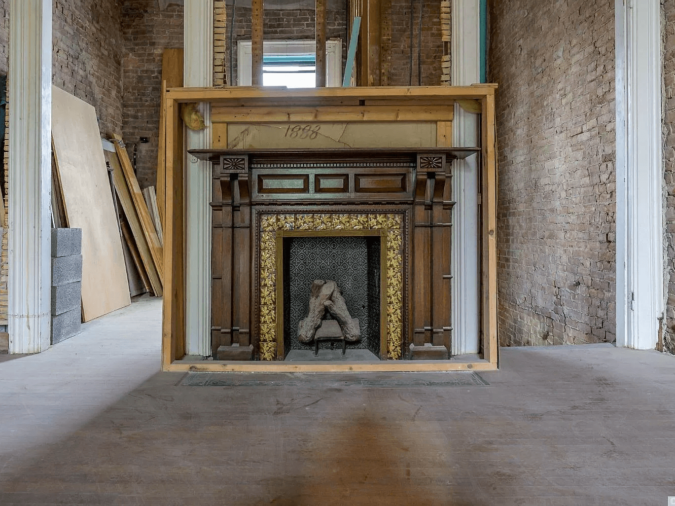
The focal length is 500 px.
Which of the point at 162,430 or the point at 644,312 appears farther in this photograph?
the point at 644,312

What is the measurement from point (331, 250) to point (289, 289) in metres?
0.44

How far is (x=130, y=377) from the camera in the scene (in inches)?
122

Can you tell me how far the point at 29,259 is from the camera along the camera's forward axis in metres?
3.71

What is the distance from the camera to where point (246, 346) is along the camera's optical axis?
343 centimetres

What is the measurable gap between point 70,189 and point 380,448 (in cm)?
503

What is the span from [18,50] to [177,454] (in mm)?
3356

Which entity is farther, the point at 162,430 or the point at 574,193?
the point at 574,193

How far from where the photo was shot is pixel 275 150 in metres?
3.26

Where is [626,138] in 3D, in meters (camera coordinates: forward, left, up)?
(3.81, -2.24, 0.89)

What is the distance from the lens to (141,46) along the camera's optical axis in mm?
8024

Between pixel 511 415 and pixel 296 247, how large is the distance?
2012mm

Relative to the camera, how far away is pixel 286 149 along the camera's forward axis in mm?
3272

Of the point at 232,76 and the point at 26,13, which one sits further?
the point at 232,76

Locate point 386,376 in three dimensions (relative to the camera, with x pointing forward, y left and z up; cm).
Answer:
(307, -31, -77)

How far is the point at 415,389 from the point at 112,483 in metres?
1.62

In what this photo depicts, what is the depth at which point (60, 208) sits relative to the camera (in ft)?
17.9

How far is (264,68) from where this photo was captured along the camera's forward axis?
27.4 ft

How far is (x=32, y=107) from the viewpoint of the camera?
12.3 feet

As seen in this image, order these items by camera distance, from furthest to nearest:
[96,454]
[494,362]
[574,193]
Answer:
1. [574,193]
2. [494,362]
3. [96,454]

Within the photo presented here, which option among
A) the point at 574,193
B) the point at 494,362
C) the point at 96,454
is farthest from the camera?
the point at 574,193

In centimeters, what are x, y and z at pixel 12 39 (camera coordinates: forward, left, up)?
(372, 241, 158)

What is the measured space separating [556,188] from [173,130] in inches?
149
